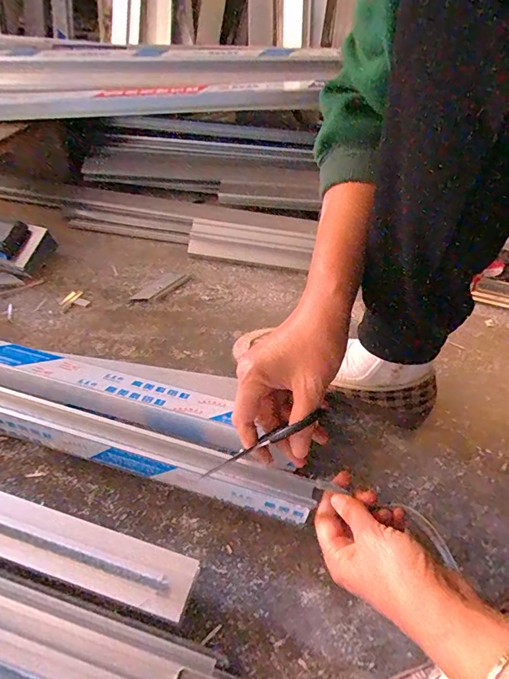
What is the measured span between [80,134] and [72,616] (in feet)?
2.737

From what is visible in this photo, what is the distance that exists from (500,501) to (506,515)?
1.5 centimetres

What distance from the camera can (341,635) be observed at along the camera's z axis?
363 mm

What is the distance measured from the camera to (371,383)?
462 millimetres

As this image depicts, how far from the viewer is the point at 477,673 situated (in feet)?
0.727

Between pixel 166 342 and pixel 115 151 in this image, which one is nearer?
pixel 166 342

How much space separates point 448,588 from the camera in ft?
0.853

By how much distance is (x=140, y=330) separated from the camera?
58.6 centimetres

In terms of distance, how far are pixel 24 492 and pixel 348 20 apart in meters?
1.598

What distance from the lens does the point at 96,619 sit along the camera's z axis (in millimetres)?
335

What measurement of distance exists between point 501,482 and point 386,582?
10.88 inches

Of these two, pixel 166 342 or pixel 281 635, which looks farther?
pixel 166 342

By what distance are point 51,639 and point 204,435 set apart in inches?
7.82

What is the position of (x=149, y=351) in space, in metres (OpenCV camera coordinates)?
(-0.143, 0.017, 0.564)

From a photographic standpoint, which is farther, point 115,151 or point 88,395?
point 115,151

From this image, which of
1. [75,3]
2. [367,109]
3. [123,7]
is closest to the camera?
[367,109]

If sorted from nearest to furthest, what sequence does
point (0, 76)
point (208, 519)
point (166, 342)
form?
point (208, 519) → point (166, 342) → point (0, 76)

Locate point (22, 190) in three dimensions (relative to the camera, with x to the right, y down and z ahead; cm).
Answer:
(-46.1, -29.6, 82.7)

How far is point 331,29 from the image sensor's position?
1345mm

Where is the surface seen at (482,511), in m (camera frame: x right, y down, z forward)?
(0.247, 0.186, 0.450)

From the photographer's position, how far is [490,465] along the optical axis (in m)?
0.487

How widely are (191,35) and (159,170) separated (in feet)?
1.988

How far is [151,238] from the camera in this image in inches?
29.51
